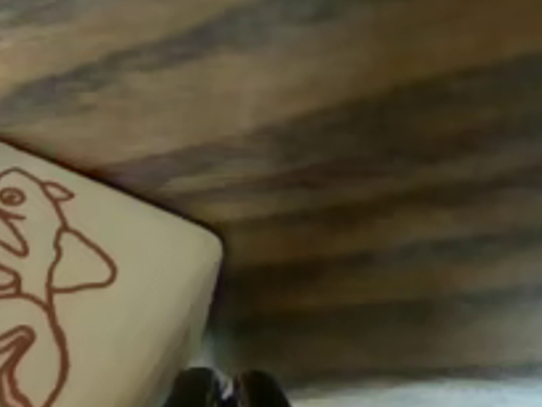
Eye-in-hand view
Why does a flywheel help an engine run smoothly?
Its spinning mass stores energy and evens out changes in speed.
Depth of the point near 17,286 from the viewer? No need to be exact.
That's 8 centimetres.
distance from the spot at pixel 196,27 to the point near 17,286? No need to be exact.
Roughly 3 centimetres.
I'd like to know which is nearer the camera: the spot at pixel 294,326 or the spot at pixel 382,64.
The spot at pixel 382,64, by the look of it.
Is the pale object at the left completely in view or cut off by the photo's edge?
Cut off by the edge
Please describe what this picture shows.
A pale, round-cornered object with a reddish-brown line drawing of a cartoon-like creature sits on a streaky brown wooden surface, with dark gripper tips at the bottom edge.
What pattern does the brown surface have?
Dark, streaky wood grain
